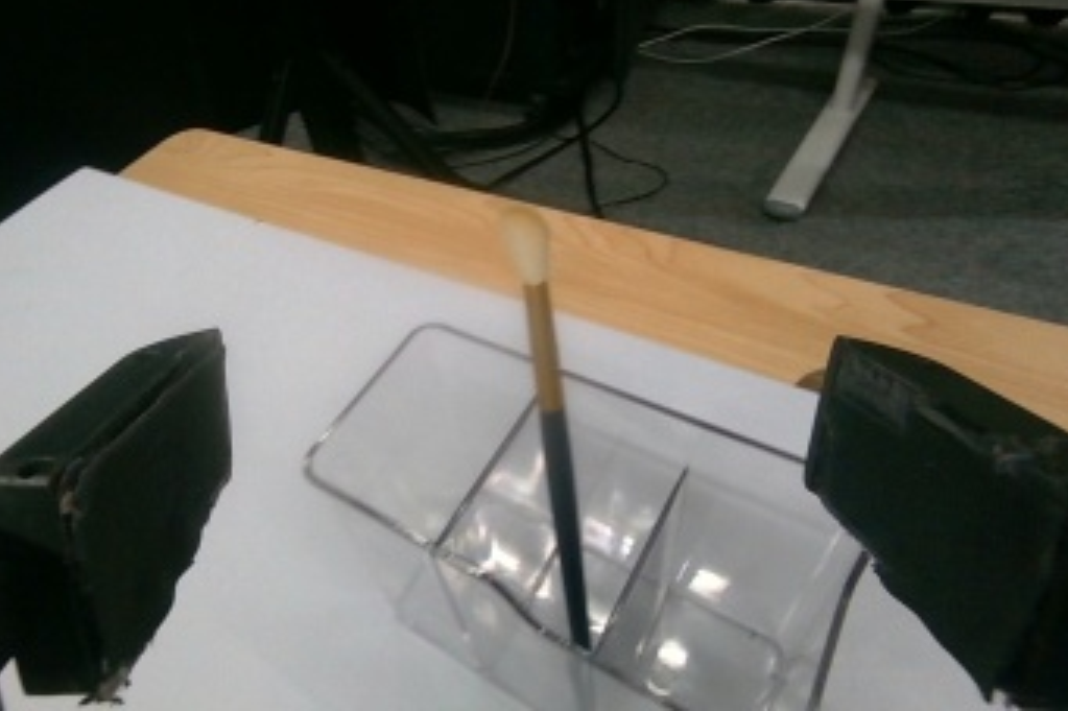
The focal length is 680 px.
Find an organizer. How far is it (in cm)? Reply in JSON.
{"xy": [725, 562], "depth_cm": 20.0}
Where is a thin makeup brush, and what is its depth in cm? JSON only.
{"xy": [521, 223], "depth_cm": 17.3}
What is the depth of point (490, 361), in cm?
20.2
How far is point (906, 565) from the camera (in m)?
0.074
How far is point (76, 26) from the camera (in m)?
1.082
